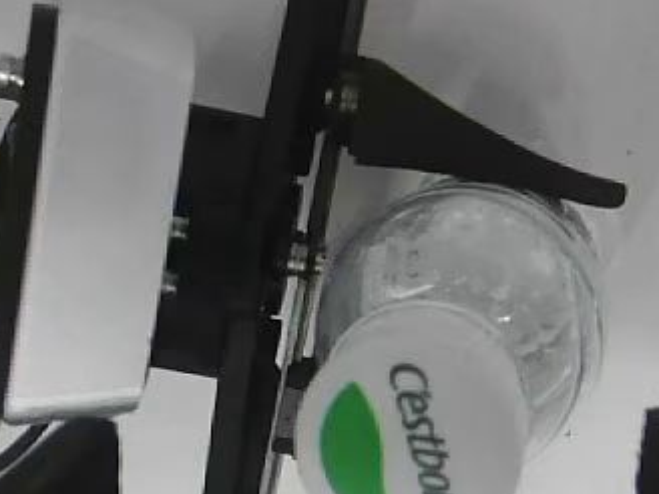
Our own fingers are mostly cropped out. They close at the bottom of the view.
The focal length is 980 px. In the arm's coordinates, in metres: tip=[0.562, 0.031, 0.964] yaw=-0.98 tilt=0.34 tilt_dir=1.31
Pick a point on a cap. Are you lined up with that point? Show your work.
Cap: at (414, 416)
Where the gripper would land: (394, 462)
Offset right in the picture ≈ 0.002 m
Offset up in the picture ≈ 0.007 m
Picture right, in the arm's axes = (cos(yaw), sin(yaw)) = (cos(-0.98), sin(-0.98)) = (0.557, -0.830)
Picture up, in the arm's axes = (-sin(yaw), cos(yaw)) = (0.830, 0.557)
Move = offset right * picture right + offset up * picture up = 0.002 * (0.557, -0.830) + 0.007 * (0.830, 0.557) = (0.007, 0.002) m
New position = tip + move = (0.562, 0.031) + (0.007, 0.002) = (0.569, 0.033) m
Distance to move = sqrt(0.007^2 + 0.002^2) = 0.007 m
Lined up (within 0.02 m)? 0.007 < 0.02, so yes
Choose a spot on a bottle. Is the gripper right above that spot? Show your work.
Bottle: at (459, 336)
Where the gripper would land: (394, 462)
Offset right in the picture ≈ 0.008 m
Offset up in the picture ≈ 0.017 m
Picture right, in the arm's axes = (cos(yaw), sin(yaw)) = (cos(-0.98), sin(-0.98)) = (0.557, -0.830)
Picture up, in the arm's axes = (-sin(yaw), cos(yaw)) = (0.830, 0.557)
Move = offset right * picture right + offset up * picture up = 0.008 * (0.557, -0.830) + 0.017 * (0.830, 0.557) = (0.019, 0.003) m
New position = tip + move = (0.562, 0.031) + (0.019, 0.003) = (0.581, 0.034) m
Distance to move = sqrt(0.019^2 + 0.003^2) = 0.019 m
Lined up (within 0.02 m)? 0.019 < 0.02, so yes
